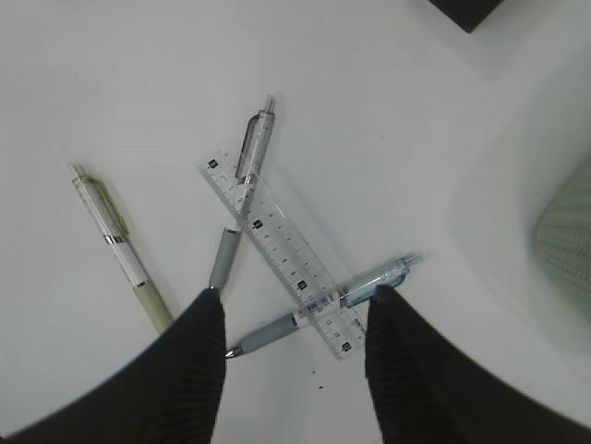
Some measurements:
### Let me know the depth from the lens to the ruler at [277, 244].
Roughly 30.6 cm from the viewpoint.

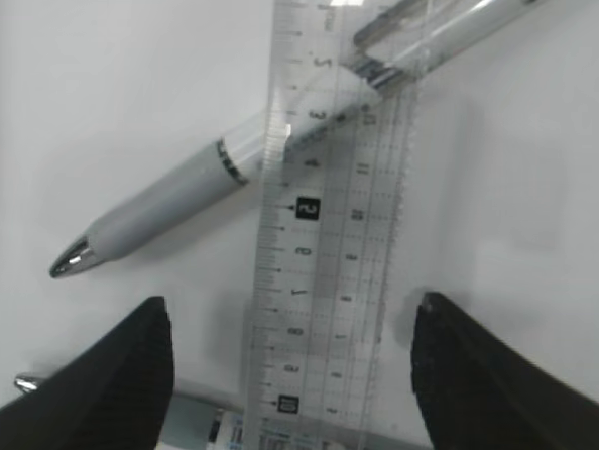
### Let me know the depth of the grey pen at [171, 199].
Roughly 11.1 cm from the viewpoint.

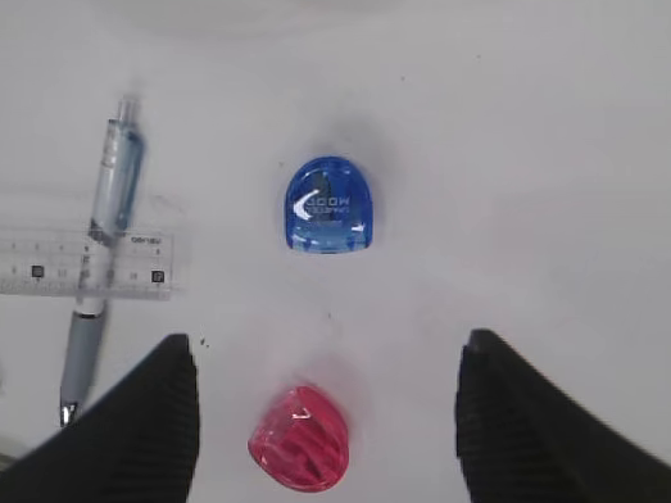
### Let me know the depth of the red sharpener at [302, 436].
Roughly 27.4 cm from the viewpoint.

